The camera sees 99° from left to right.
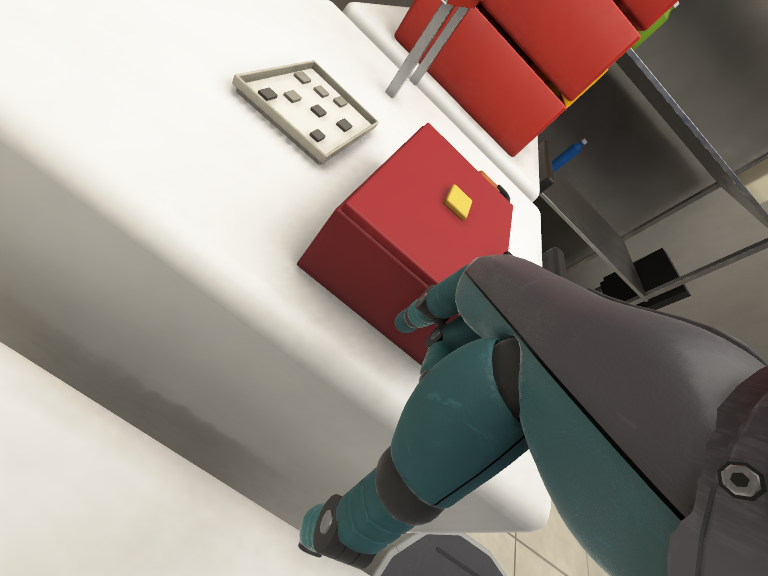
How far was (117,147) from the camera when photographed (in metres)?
0.211

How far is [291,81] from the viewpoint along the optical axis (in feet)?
1.180

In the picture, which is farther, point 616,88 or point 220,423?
point 616,88

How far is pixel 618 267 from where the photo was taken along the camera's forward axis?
178.7 cm

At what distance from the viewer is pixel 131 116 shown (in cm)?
22.8

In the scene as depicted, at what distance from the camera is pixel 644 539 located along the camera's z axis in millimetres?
45

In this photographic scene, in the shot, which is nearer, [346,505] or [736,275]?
[346,505]

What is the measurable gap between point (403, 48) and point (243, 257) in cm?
71.7

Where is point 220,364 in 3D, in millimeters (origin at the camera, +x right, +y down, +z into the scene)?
(-137, 64, 275)

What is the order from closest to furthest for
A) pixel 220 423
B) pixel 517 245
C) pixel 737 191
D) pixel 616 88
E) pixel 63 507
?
pixel 63 507
pixel 220 423
pixel 517 245
pixel 737 191
pixel 616 88

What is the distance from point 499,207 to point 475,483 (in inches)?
12.43

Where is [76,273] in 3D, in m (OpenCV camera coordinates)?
(-0.246, -0.012, 0.263)

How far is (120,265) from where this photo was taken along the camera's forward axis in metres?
0.232

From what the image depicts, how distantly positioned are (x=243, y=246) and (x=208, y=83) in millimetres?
176

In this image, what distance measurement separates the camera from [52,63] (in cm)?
21.4

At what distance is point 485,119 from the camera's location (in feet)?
2.441

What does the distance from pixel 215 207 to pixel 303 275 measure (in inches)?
3.00

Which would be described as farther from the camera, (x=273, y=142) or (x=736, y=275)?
(x=736, y=275)

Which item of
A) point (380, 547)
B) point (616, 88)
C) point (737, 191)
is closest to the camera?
point (380, 547)

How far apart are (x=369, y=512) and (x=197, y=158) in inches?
10.07

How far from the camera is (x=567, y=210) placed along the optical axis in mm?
1770

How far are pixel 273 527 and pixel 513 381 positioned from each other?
15.7 cm

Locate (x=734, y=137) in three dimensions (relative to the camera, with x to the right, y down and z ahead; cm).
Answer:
(198.4, -85.2, 186.1)
